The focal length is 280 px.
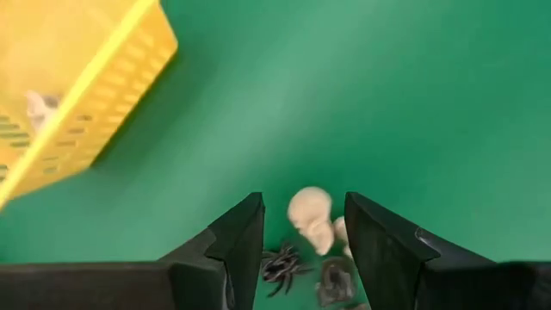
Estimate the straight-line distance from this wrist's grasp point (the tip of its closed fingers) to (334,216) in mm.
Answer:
40

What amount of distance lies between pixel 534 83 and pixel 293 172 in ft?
0.449

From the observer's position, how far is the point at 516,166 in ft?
0.474

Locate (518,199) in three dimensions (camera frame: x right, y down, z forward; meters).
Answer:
(0.126, 0.022, 0.144)

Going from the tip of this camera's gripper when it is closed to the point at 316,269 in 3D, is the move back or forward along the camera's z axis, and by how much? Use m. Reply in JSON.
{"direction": "forward", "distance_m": 0.032}

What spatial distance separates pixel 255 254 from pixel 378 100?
10.0 centimetres

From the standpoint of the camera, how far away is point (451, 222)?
0.463 ft

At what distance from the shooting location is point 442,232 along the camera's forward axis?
14.3cm

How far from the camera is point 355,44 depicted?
0.466 ft

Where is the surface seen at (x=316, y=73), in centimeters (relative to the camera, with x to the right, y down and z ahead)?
(1.9, -4.2, 14.2)

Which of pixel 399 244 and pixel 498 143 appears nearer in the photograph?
pixel 399 244

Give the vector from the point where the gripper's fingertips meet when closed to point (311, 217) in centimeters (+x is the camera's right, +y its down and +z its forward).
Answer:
(0.6, 1.0, 2.5)

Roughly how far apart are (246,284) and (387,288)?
0.038 meters

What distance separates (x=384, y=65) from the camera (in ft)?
0.467

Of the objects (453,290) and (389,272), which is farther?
(389,272)

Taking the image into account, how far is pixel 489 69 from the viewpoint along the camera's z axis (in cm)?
14.5

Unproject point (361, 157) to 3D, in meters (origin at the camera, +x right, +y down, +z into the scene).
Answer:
(0.042, 0.000, 0.143)

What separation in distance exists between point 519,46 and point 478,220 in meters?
0.095

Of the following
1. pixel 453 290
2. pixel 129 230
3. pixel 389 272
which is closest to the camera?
pixel 453 290

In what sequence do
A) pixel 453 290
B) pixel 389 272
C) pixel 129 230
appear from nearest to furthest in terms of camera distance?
1. pixel 453 290
2. pixel 389 272
3. pixel 129 230

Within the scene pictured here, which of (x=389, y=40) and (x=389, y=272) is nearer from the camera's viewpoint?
(x=389, y=272)

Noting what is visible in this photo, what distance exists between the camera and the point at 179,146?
140 mm

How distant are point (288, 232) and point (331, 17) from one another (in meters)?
0.112

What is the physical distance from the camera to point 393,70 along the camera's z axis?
14.2 centimetres

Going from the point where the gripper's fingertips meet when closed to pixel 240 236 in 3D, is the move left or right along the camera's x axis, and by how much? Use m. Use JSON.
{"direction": "left", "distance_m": 0.020}

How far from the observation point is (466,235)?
141 mm

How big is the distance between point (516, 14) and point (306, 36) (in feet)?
0.372
